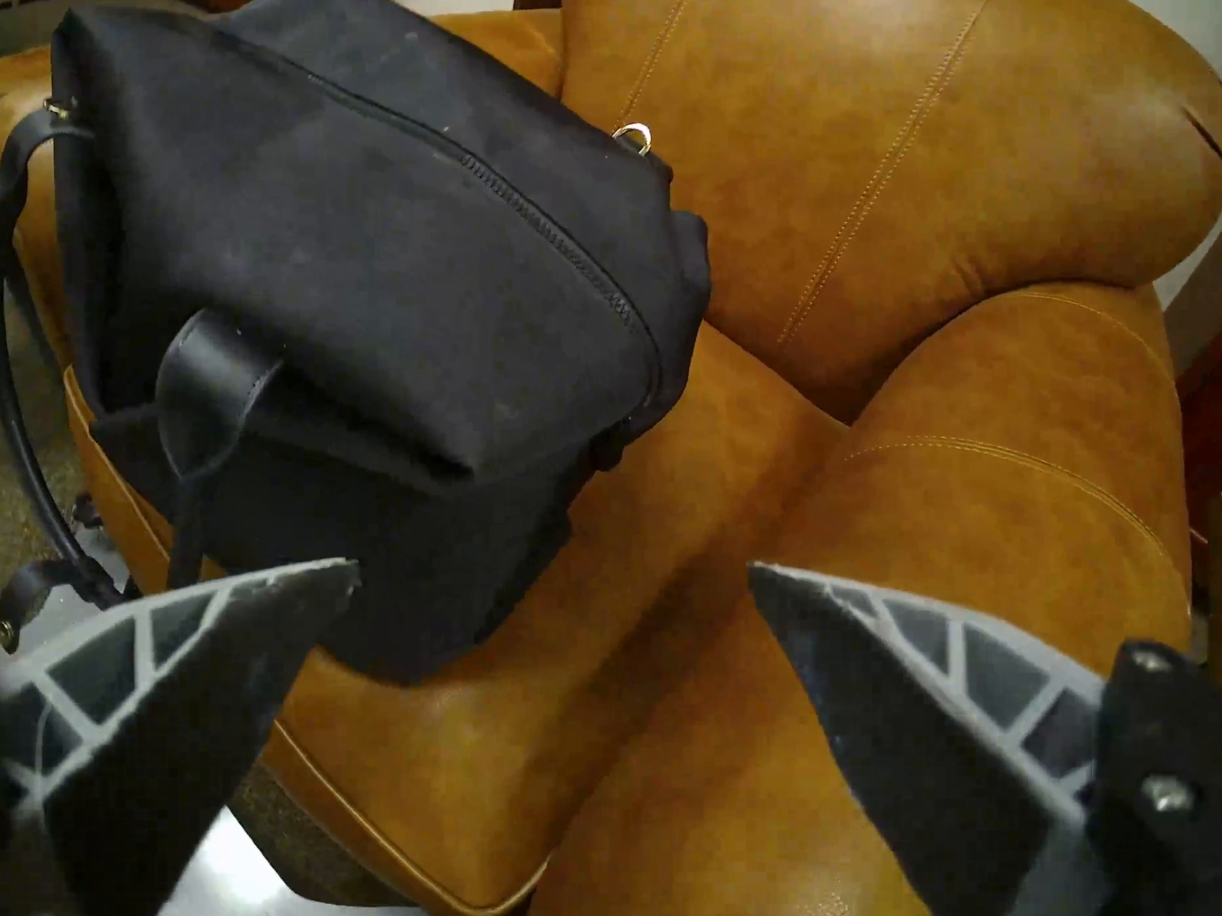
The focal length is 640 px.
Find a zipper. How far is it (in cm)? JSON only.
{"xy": [343, 96], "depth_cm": 31.4}
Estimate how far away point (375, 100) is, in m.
0.31
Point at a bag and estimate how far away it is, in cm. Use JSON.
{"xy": [448, 285], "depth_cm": 24.5}
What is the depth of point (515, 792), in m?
0.34
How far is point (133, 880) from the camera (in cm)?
5.7
